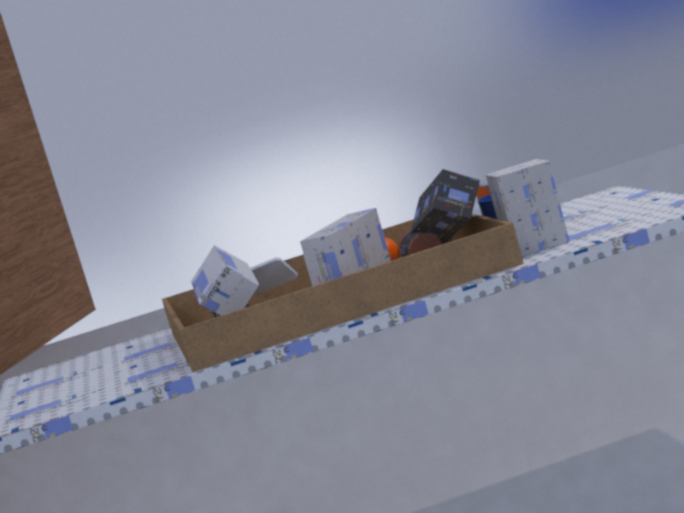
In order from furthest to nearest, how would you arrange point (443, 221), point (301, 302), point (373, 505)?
point (373, 505)
point (443, 221)
point (301, 302)

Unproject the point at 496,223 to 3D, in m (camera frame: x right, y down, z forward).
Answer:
(0.274, -0.058, 2.376)

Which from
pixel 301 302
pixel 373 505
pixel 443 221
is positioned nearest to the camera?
pixel 301 302

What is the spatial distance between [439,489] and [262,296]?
782 mm

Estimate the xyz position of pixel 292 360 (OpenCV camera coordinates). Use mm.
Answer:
(-179, 378, 4873)

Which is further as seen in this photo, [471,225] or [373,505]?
[373,505]

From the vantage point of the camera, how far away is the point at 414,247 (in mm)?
2501

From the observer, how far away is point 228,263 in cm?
230.5

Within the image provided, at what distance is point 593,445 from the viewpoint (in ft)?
10.232

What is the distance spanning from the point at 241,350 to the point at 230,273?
0.138 m

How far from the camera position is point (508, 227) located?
2.309 meters

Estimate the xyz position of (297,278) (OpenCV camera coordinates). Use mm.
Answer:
(-87, 43, 2641)

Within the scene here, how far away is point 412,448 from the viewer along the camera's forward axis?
348.1 centimetres

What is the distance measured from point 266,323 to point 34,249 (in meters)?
4.947

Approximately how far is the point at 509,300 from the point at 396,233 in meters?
2.222

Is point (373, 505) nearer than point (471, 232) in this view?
No

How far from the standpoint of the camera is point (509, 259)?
91.15 inches

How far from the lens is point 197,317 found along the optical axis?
8.554 ft

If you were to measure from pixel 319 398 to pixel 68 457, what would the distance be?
87.1 centimetres

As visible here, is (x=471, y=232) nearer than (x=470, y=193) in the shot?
No

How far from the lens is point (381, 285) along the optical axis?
2.273 meters

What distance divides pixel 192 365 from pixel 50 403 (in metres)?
0.277

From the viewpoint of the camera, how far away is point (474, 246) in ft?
7.546
